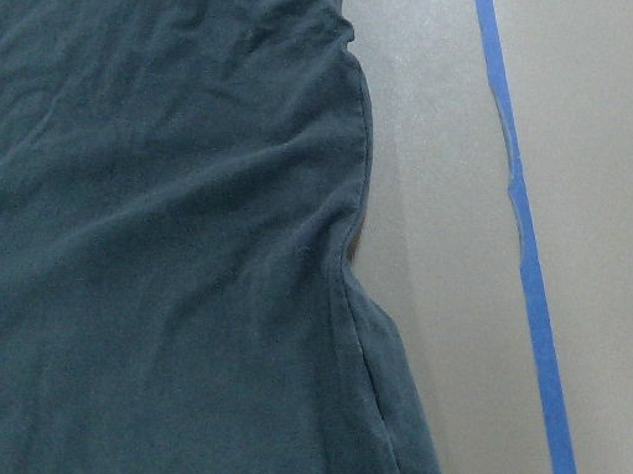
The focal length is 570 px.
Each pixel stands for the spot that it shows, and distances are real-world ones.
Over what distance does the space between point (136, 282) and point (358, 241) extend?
0.372 feet

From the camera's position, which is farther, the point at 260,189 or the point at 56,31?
the point at 56,31

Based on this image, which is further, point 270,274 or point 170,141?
point 170,141

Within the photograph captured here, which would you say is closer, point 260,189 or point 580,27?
point 260,189

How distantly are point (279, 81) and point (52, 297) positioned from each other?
165 millimetres

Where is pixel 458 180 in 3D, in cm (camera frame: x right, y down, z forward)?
(7.3, -2.9, 29.5)

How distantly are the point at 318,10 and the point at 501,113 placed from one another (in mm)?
116

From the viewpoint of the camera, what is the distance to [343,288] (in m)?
0.26

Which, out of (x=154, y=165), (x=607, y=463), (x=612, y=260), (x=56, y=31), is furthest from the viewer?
(x=56, y=31)

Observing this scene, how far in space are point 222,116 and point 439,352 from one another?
16.9 centimetres

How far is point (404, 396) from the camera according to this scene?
0.831 ft

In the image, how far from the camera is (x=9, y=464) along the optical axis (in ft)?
0.87

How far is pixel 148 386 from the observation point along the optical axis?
0.893ft

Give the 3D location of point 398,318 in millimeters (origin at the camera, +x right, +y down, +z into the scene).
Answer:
(39, 39, 276)

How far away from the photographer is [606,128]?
29.8cm

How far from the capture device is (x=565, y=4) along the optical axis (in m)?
0.32

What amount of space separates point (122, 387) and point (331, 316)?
105mm

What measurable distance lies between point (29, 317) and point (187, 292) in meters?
0.08

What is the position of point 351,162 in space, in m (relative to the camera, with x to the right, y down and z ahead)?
(0.018, -0.038, 0.294)

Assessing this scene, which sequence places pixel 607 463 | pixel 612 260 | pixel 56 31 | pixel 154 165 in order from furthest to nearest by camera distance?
pixel 56 31 → pixel 154 165 → pixel 612 260 → pixel 607 463

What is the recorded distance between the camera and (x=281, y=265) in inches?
10.97

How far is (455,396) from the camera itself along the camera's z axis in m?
0.26

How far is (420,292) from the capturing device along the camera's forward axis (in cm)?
27.8
